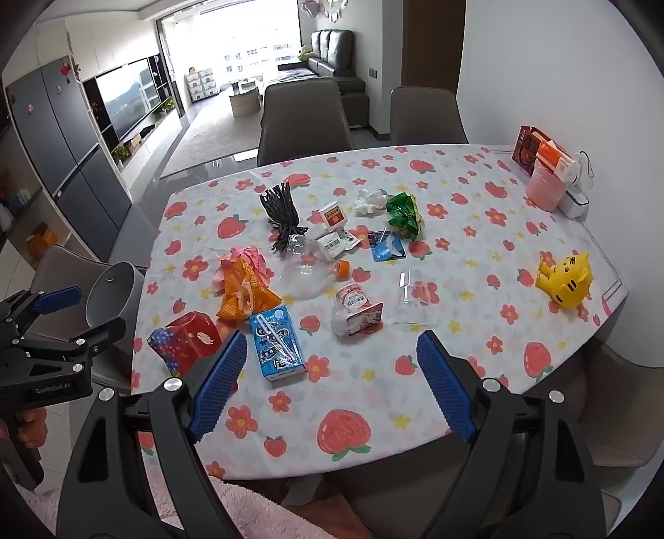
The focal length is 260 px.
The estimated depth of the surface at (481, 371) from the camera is 14 inches.
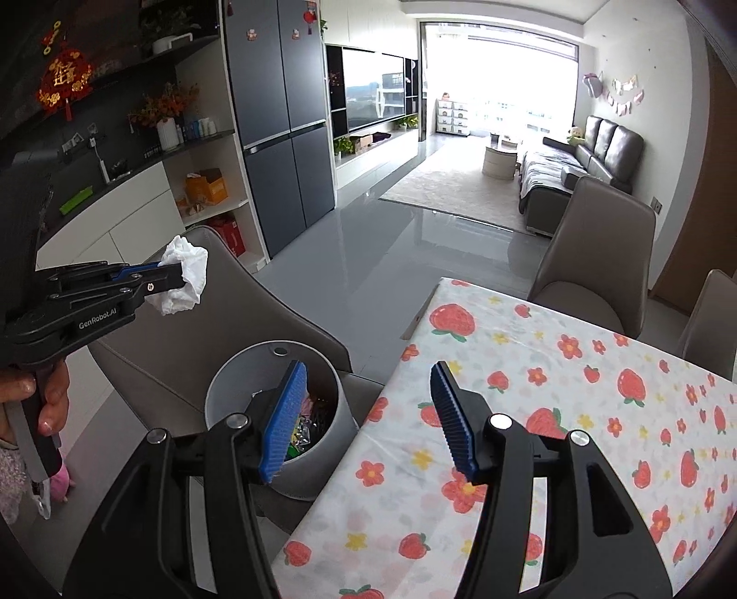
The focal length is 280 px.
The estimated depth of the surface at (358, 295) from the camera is 65 inches.
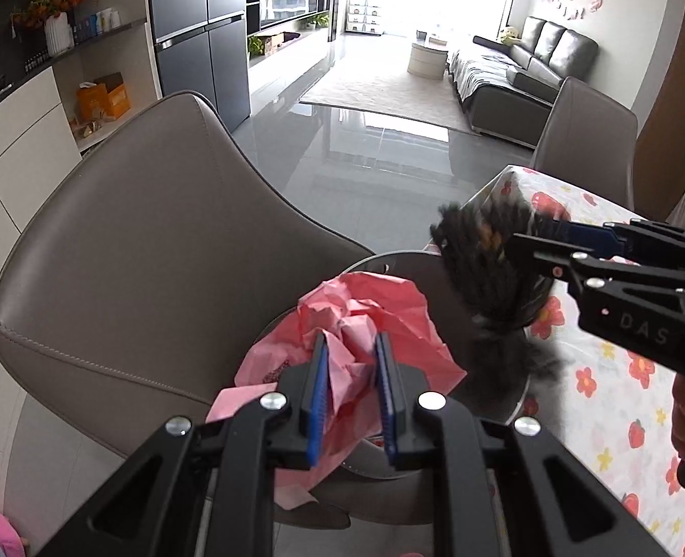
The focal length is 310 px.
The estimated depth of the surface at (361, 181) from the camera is 64 inches.
